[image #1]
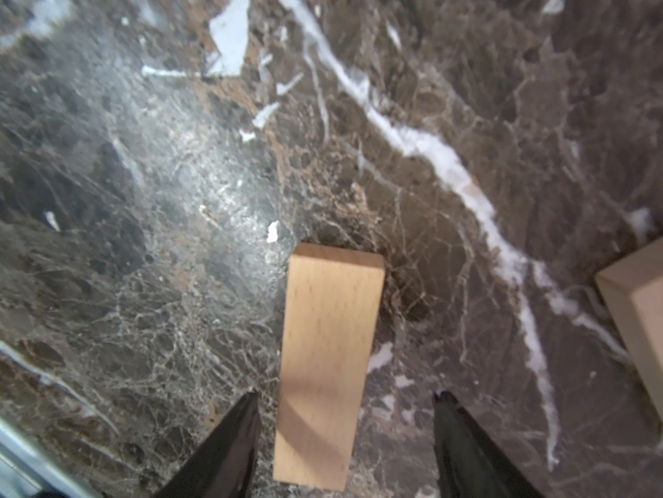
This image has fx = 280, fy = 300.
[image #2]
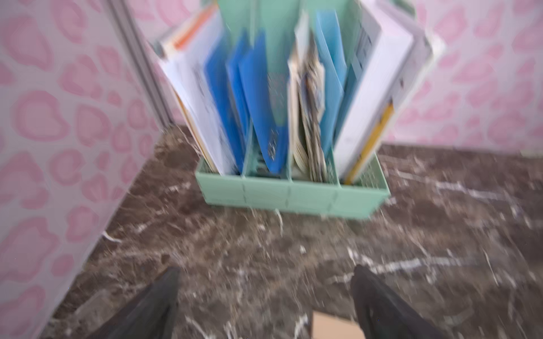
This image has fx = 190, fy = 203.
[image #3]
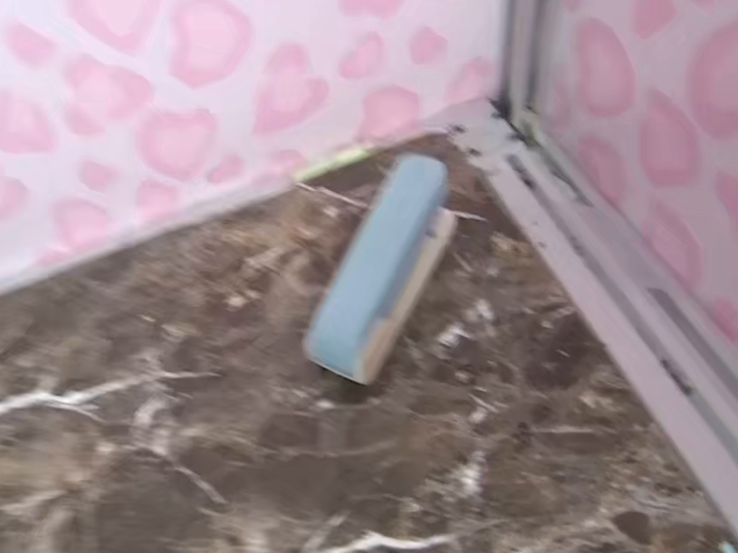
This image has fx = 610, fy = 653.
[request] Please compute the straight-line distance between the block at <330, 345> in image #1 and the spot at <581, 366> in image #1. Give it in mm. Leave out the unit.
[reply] 95
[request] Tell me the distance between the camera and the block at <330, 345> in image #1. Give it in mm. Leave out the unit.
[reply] 91
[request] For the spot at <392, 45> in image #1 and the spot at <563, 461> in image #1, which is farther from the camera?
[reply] spot at <563, 461> in image #1
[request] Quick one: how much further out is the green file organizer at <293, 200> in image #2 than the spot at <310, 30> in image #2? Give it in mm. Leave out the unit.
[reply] 66
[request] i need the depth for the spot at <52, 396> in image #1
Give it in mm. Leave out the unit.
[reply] 130
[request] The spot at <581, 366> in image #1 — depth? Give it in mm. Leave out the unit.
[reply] 100
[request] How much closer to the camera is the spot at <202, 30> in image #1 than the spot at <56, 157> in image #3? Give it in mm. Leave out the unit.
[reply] 390
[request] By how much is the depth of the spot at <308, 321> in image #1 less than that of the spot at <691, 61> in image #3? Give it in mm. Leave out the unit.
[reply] 348
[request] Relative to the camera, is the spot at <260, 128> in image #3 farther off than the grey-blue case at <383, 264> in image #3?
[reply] Yes
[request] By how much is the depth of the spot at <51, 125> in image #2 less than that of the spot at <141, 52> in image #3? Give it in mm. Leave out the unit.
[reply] 151
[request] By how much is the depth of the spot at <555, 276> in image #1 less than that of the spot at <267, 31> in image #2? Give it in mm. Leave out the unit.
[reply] 252
